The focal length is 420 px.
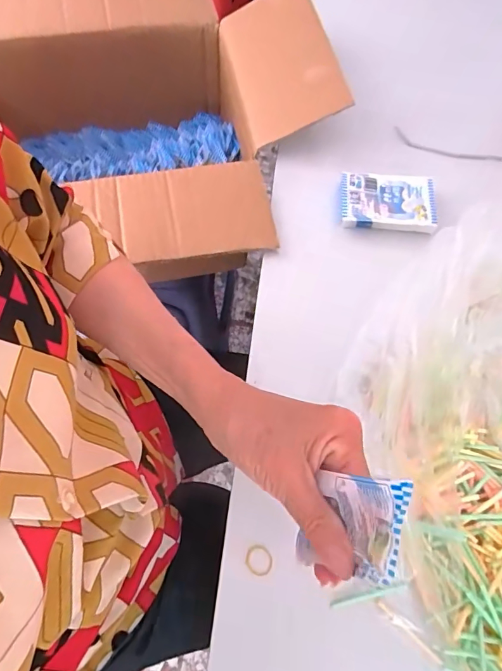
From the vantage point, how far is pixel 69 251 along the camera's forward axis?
299 mm

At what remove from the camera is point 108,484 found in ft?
0.83

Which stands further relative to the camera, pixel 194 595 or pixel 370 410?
pixel 194 595

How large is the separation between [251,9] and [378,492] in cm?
62.5

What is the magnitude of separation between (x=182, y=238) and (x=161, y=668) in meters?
0.88

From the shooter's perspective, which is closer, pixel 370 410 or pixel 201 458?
pixel 370 410

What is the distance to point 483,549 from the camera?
339mm

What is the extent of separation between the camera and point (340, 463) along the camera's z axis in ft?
0.76

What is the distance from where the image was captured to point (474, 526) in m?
0.35

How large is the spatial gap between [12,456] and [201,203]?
1.099 feet

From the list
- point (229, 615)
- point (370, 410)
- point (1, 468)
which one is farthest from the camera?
point (229, 615)

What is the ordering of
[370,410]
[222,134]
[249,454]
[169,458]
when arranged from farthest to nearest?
[222,134], [169,458], [370,410], [249,454]

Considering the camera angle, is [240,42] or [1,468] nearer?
[1,468]

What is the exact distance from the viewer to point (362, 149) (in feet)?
1.75

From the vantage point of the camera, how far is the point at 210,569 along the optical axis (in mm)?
482

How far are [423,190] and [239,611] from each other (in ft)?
1.55

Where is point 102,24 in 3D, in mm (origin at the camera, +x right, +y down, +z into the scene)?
(-203, -424, 555)

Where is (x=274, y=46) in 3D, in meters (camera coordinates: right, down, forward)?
(0.030, -0.383, 0.544)

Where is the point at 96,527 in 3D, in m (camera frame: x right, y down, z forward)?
(-0.101, 0.125, 0.273)

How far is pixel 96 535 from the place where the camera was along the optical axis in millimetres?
272

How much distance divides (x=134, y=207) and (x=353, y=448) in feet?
1.17

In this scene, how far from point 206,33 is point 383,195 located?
1.197 ft

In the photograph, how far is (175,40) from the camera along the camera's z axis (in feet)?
1.79
